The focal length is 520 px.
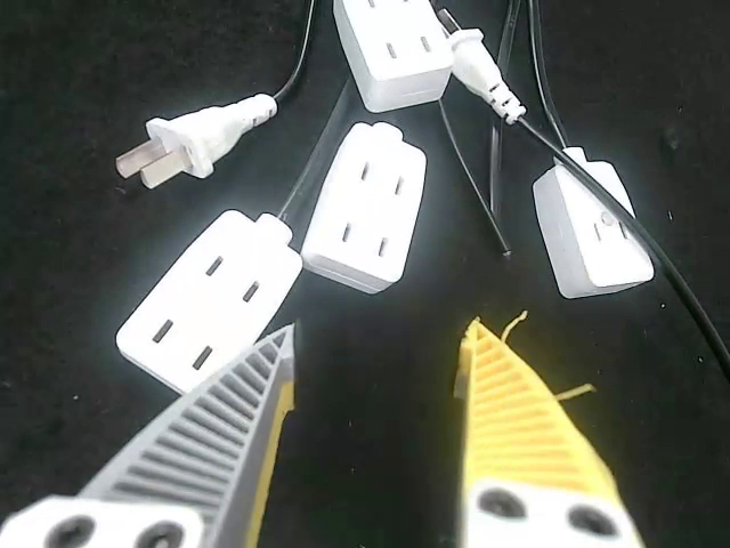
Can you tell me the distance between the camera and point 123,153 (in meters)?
0.159

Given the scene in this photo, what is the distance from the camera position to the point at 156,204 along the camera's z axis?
0.518 feet

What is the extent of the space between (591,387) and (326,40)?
0.521 ft

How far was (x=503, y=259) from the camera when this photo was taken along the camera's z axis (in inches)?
7.52

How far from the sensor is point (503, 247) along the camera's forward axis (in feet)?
0.613

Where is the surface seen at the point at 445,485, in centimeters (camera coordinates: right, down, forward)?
(3.0, 6.9, 16.5)

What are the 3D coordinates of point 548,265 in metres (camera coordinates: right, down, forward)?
(0.074, 0.000, 0.196)

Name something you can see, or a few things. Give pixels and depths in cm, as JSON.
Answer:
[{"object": "loose two-prong plug", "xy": [188, 143], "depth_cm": 14.7}]

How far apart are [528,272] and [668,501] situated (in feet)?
0.321

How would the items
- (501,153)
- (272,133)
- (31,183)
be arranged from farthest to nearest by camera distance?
(501,153), (272,133), (31,183)

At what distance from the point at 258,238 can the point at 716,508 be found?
0.655ft

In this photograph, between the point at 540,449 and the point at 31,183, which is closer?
the point at 540,449

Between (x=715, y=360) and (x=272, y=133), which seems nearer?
(x=272, y=133)

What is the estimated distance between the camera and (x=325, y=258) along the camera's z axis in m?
0.150

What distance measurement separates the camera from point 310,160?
17.4 cm

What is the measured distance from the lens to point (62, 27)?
0.162 m

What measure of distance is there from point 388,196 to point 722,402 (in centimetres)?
16.5

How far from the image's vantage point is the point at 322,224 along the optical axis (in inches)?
5.96
